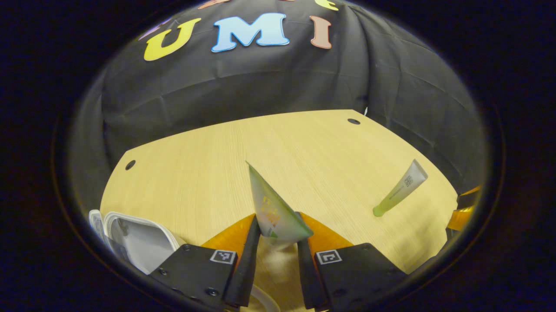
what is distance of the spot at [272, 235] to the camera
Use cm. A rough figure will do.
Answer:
9
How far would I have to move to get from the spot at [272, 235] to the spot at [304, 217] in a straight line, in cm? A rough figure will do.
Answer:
5
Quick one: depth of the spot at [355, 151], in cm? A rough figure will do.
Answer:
33
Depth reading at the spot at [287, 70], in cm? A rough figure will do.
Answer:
51
